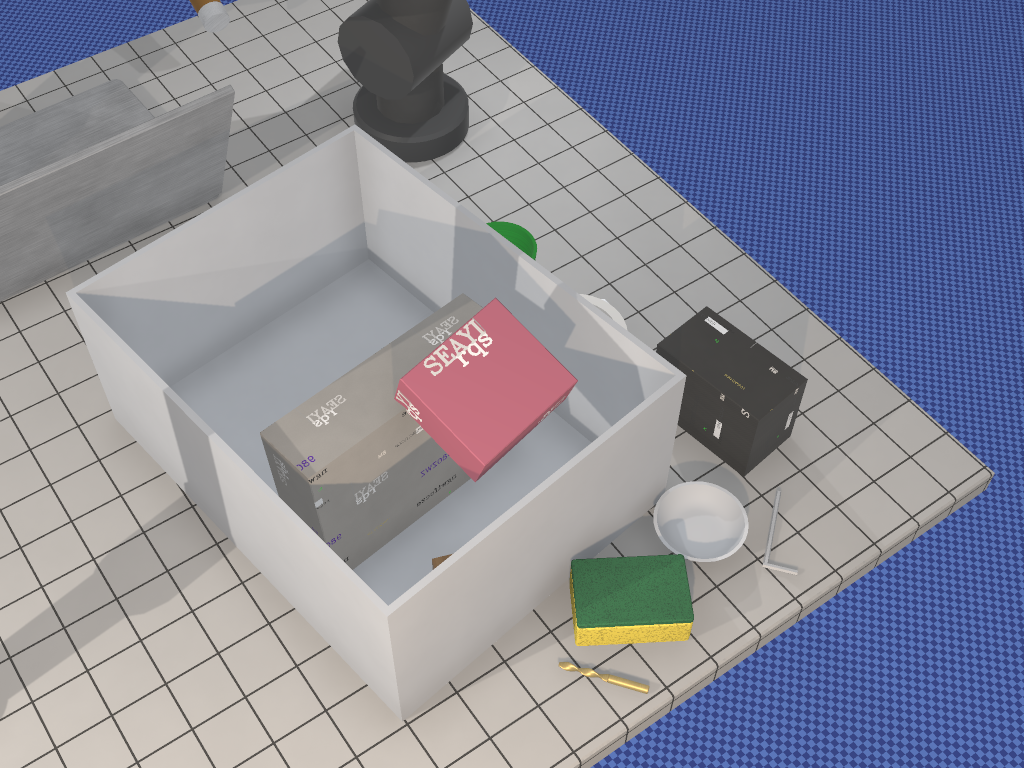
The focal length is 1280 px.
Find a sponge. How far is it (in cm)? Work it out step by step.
Position in the image: (630, 600)
Edge pixels: (571, 603), (690, 596)
Apparent size = √((690 − 571)² + (603 − 596)²) = 119 px
Actual size ≈ 9.4 cm
Distance from the camera = focal length × actual size ÷ apparent size = 1280 × 9.4 ÷ 119 = 101.1 cm
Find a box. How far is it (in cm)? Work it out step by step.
Position in the image: (484, 389)
Edge pixels: (431, 436), (536, 339)
Apparent size = √((536 − 431)² + (436 − 339)²) = 143 px
Actual size ≈ 10.9 cm
Distance from the camera = focal length × actual size ÷ apparent size = 1280 × 10.9 ÷ 143 = 97.6 cm
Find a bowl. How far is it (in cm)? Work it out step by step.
Position in the image: (700, 521)
Edge pixels: (669, 490), (732, 553)
Apparent size = √((732 − 669)² + (553 − 490)²) = 89 px
Actual size ≈ 7.6 cm
Distance from the camera = focal length × actual size ÷ apparent size = 1280 × 7.6 ÷ 89 = 109.3 cm
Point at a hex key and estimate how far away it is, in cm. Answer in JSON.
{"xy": [770, 539], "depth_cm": 108.6}
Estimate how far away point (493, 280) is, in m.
1.117
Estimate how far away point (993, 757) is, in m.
1.706
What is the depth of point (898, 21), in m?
2.701
